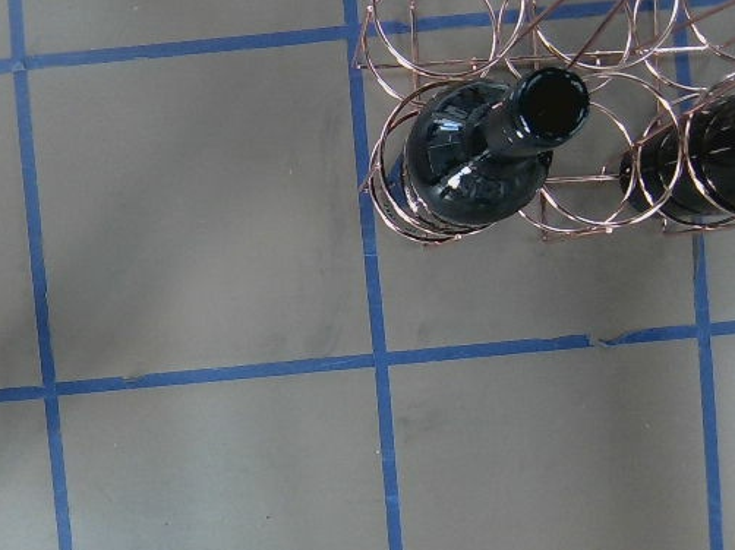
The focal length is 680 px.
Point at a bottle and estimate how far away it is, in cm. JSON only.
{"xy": [482, 139], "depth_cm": 29.2}
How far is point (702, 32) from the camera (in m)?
0.488
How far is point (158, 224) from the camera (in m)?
0.494
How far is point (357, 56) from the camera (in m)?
0.489
